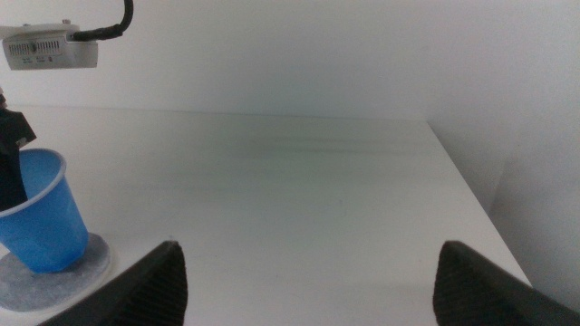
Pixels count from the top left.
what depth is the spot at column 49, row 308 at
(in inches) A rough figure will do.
12 inches

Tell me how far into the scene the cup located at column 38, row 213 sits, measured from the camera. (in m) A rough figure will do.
0.30 meters

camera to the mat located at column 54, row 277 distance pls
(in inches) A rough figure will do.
13 inches

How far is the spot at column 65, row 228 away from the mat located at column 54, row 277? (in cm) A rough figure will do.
4 centimeters

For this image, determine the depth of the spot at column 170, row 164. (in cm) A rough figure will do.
50 centimeters

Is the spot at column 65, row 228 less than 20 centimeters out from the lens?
no

